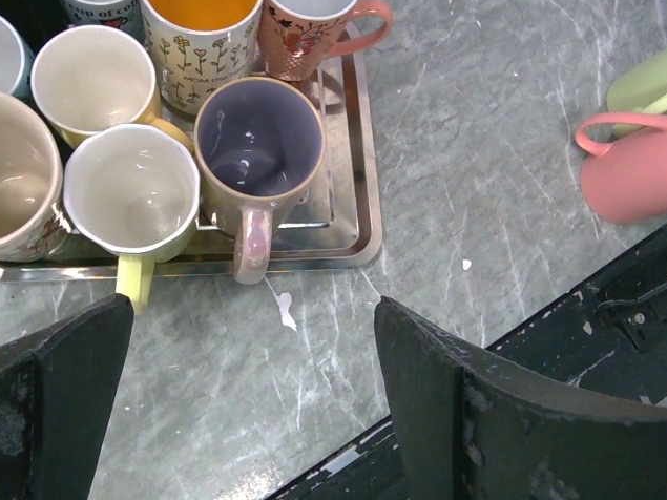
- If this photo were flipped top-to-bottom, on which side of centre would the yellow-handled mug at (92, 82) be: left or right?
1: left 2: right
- 1: left
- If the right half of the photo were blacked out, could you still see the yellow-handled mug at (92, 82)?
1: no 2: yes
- 2: yes
